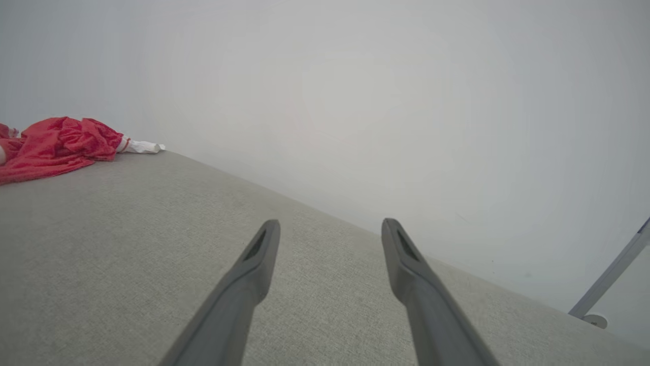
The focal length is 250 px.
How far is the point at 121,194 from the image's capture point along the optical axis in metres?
0.36

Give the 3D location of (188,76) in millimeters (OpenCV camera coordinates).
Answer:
(-360, -284, 655)

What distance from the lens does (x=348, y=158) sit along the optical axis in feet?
1.78

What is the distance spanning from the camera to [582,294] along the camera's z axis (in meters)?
0.44

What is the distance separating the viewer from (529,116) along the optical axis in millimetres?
388

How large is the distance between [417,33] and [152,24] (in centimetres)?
68.0

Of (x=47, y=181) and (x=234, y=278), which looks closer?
(x=234, y=278)

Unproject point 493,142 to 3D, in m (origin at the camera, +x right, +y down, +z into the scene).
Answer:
(0.288, -0.070, 0.420)

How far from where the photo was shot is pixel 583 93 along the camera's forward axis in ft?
1.15

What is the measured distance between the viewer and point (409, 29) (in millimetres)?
417

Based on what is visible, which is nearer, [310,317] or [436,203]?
[310,317]

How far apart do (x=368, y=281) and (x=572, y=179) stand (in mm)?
381

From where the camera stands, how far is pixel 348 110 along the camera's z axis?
0.51m

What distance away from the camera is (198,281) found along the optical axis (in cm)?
24.7

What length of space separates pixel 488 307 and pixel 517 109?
30.5 cm

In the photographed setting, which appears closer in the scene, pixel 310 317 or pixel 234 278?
pixel 234 278

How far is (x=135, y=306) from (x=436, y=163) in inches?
18.83
